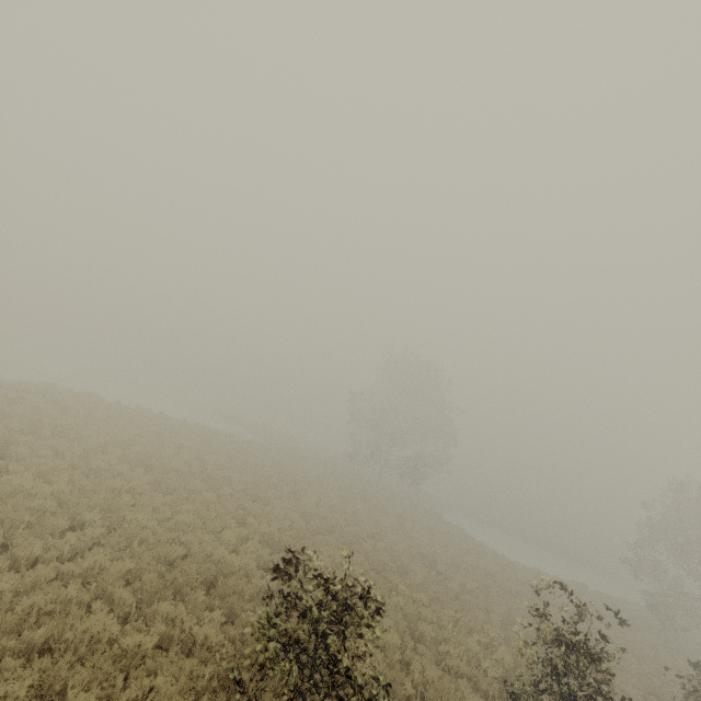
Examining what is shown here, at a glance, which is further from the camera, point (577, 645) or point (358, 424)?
point (358, 424)

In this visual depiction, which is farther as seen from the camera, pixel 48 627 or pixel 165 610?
pixel 165 610

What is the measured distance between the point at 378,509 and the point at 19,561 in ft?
80.5

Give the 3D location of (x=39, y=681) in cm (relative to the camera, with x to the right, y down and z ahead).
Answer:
(-500, 534, 564)

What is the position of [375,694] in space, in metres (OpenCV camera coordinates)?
(0.42, 5.91, 6.02)

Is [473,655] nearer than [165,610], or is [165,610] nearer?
[165,610]

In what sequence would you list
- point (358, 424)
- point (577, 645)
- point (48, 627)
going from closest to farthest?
point (48, 627)
point (577, 645)
point (358, 424)

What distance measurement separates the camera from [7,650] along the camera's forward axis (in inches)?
228

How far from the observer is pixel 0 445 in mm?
12594

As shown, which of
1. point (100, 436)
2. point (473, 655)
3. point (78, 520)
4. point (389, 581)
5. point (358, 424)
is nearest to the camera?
point (78, 520)

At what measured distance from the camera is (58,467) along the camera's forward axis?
12516 mm

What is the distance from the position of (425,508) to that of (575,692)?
3487cm

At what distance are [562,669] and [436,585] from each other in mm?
11070

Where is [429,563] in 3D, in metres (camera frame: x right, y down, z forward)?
(4.45, 11.93, 19.62)

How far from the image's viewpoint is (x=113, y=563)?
8.56 metres

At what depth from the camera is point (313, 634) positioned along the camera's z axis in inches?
239

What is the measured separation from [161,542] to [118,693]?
503cm

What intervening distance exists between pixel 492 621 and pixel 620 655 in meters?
8.97

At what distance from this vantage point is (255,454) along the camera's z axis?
29.5 meters

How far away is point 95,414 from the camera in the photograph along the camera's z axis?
20578 millimetres

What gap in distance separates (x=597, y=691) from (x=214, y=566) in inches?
408

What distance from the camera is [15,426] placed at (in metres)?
14.6
